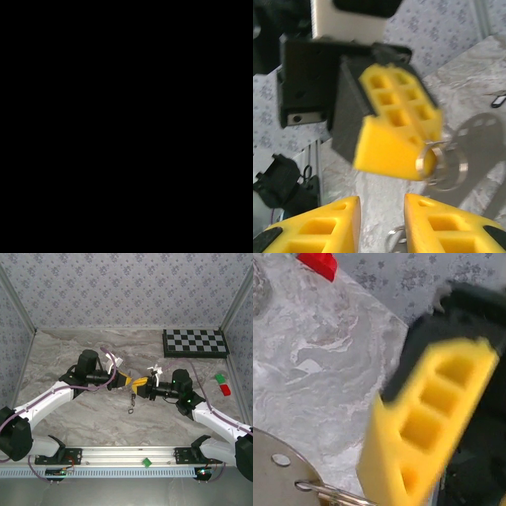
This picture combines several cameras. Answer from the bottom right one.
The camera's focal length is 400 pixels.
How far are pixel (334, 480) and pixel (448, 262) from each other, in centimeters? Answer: Approx. 42.9 cm.
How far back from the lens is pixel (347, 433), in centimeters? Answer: Approx. 43.7 cm.
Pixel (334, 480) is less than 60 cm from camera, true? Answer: Yes.
